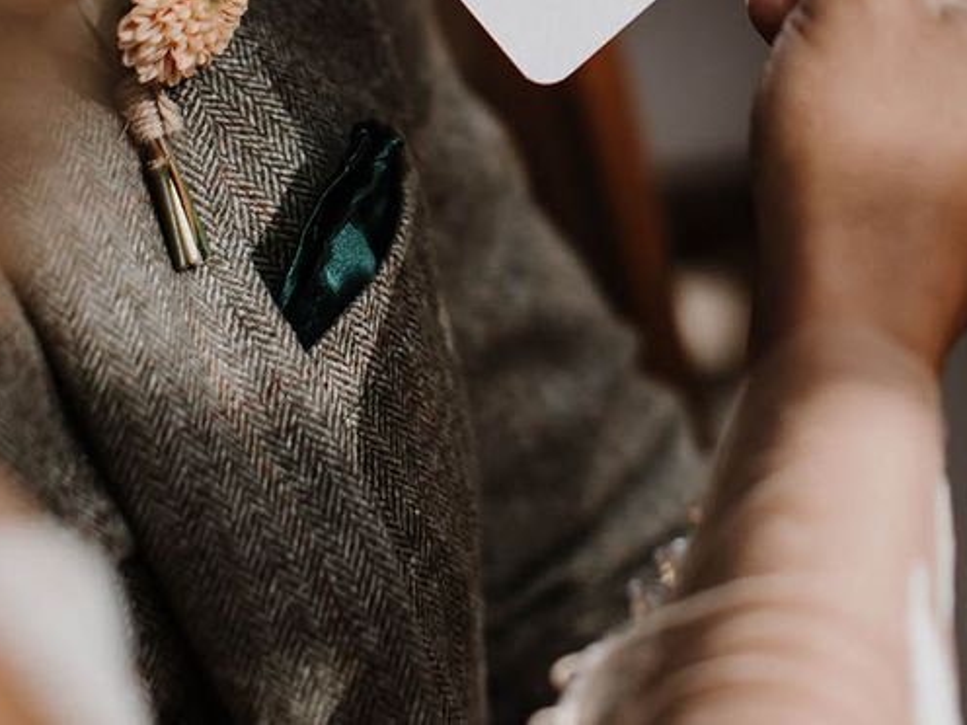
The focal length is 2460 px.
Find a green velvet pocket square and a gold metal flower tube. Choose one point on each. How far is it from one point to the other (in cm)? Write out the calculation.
Green velvet pocket square: pixel (346, 234), depth ≈ 85.1 cm
Gold metal flower tube: pixel (174, 207), depth ≈ 81.3 cm
Difference in the image plane ≈ 5.2 cm
Depth difference = 85.1 - 81.3 = 3.8 cm
Total distance = √(difference in the image plane² + depth difference²) = √(5.2² + 3.8²) = 6.4 cm
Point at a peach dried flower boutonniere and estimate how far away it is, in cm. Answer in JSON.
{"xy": [178, 39], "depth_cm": 80.7}
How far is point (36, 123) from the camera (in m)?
0.795
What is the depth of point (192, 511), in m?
0.810
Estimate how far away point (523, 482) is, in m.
1.065
